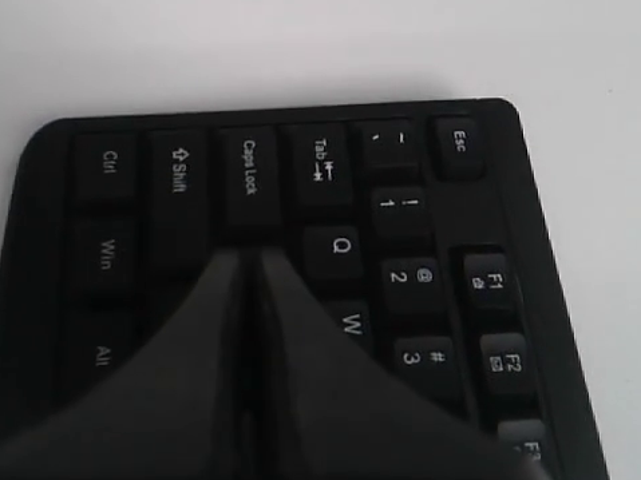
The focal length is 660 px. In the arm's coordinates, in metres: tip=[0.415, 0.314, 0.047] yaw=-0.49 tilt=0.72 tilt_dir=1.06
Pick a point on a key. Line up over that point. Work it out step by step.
Key: at (250, 175)
Spot straight below the gripper: (235, 353)
Error right in the picture ≈ 0.002 m
Error up in the picture ≈ 0.043 m
Picture right, in the arm's axes = (cos(yaw), sin(yaw)) = (cos(-0.49), sin(-0.49)) = (0.882, -0.471)
Picture up, in the arm's axes = (-sin(yaw), cos(yaw)) = (0.471, 0.882)
Move = error right · picture right + error up · picture up = 0.002 · (0.882, -0.471) + 0.043 · (0.471, 0.882) = (0.022, 0.037) m
New position = tip + move = (0.415, 0.314) + (0.022, 0.037) = (0.437, 0.351) m
Distance to move = √(0.022² + 0.037²) = 0.043 m
Lined up before the move (within 0.02 m)? 0.043 ≥ 0.02, so no
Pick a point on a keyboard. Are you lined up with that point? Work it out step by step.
Keyboard: at (403, 209)
Spot straight below the gripper: (235, 353)
Error right in the picture ≈ 0.042 m
Error up in the picture ≈ 0.035 m
Picture right, in the arm's axes = (cos(yaw), sin(yaw)) = (cos(-0.49), sin(-0.49)) = (0.882, -0.471)
Picture up, in the arm's axes = (-sin(yaw), cos(yaw)) = (0.471, 0.882)
Move = error right · picture right + error up · picture up = 0.042 · (0.882, -0.471) + 0.035 · (0.471, 0.882) = (0.054, 0.011) m
New position = tip + move = (0.415, 0.314) + (0.054, 0.011) = (0.469, 0.325) m
Distance to move = √(0.054² + 0.011²) = 0.055 m
Lined up (within 0.02 m)? 0.055 ≥ 0.02, so no
